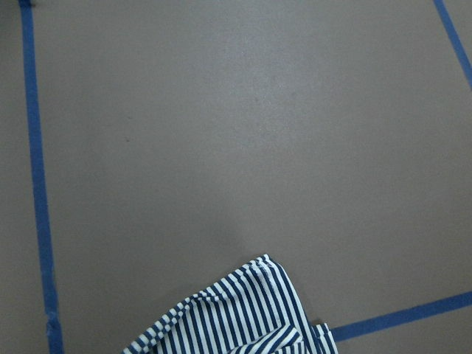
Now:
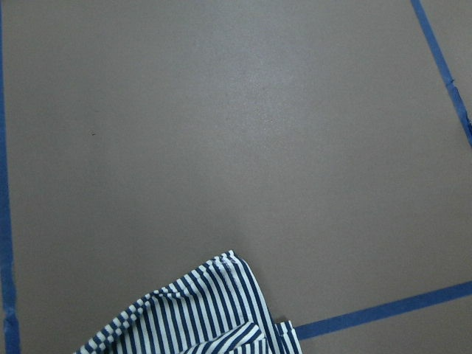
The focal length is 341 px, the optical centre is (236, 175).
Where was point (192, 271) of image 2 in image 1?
[228, 274]
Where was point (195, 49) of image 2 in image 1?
[224, 54]
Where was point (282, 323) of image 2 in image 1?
[318, 325]
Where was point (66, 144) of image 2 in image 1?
[101, 150]
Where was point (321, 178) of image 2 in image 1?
[351, 183]
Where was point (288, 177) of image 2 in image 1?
[319, 181]
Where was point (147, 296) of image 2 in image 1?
[187, 299]
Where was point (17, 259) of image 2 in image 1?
[57, 264]
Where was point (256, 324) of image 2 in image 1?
[293, 326]
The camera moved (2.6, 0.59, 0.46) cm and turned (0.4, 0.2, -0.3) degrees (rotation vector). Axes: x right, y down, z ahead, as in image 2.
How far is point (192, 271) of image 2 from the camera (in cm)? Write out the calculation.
In image 1: (228, 274)
Lens distortion: small
Corrected for the turn = (228, 274) rotated by (-0.4, -0.2, 0.3) degrees = (226, 277)
Parallax in x = 226 − 192 = 34 px
Pixels from centre = 226 − 236 = -10 px
Depth = (focal length × move right − pixels from centre × move ahead) ÷ parallax = (341 × 2.6 − (-10) × 0.46) ÷ 34 = (886.6 − (-4.6)) ÷ 34 = 891.2 ÷ 34 = 26.2 cm
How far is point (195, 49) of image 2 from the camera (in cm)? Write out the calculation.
In image 1: (224, 54)
Lens distortion: small
Corrected for the turn = (224, 54) rotated by (-0.4, -0.2, 0.3) degrees = (223, 57)
Parallax in x = 223 − 195 = 28 px
Pixels from centre = 223 − 236 = -13 px
Depth = (focal length × move right − pixels from centre × move ahead) ÷ parallax = (341 × 2.6 − (-13) × 0.46) ÷ 28 = (886.6 − (-5.98)) ÷ 28 = 892.58 ÷ 28 = 31.9 cm
